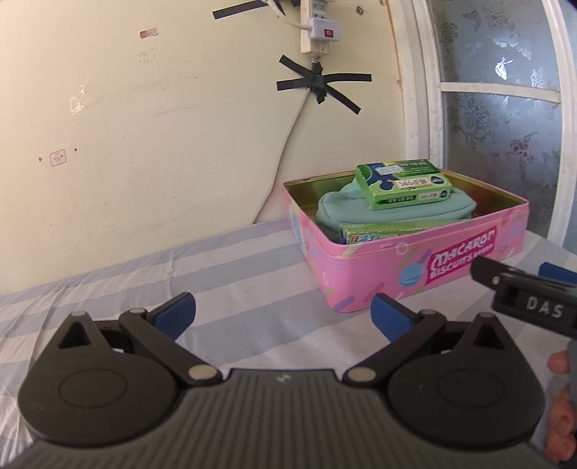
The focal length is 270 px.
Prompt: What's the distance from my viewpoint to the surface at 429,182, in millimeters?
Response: 316 mm

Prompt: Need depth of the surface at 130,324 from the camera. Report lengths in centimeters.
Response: 7.9 cm

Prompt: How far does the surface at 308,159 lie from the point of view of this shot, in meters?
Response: 0.504 m

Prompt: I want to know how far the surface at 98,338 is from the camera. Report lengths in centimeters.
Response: 6.7 cm

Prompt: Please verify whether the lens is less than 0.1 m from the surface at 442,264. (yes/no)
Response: no

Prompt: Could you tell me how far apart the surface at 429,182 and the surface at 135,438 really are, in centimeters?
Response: 37.6 cm

